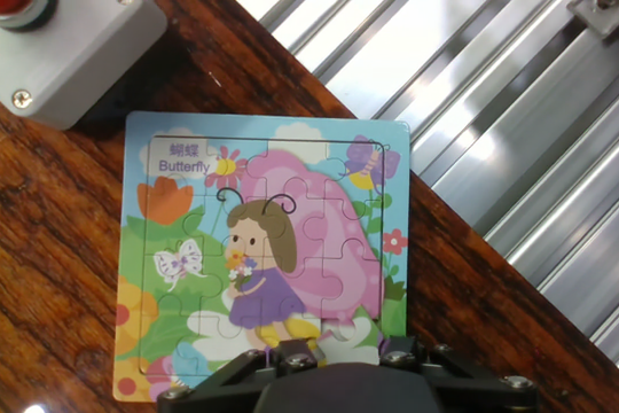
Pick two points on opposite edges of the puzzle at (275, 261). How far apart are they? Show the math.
True size ≈ 14.7 cm
Edge pixels: (120, 256), (405, 266)
Size in the image = √((405 − 120)² + (266 − 256)²) = 285 px
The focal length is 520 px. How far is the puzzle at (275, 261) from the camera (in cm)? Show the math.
Distance from the camera = focal length × true size ÷ size in the image = 520 × 14.7 ÷ 285 = 26.8 cm
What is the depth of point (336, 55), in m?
0.28
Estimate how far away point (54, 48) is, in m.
0.21
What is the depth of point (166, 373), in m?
0.27
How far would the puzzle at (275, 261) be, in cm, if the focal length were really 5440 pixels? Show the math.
Distance from the camera = focal length × true size ÷ size in the image = 5440 × 14.7 ÷ 285 = 280.6 cm
